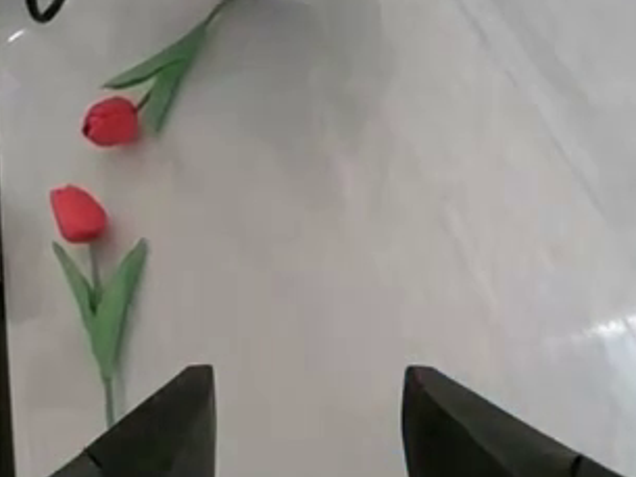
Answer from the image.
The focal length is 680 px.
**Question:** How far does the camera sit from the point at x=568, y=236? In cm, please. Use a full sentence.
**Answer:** From the viewpoint of this photo, the point at x=568, y=236 is 39.4 centimetres away.

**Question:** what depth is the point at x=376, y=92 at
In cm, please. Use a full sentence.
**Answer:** The depth of the point at x=376, y=92 is 48.5 centimetres.

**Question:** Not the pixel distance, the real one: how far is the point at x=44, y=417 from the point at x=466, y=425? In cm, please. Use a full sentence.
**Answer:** The straight-line distance between the point at x=44, y=417 and the point at x=466, y=425 is 42.6 centimetres.

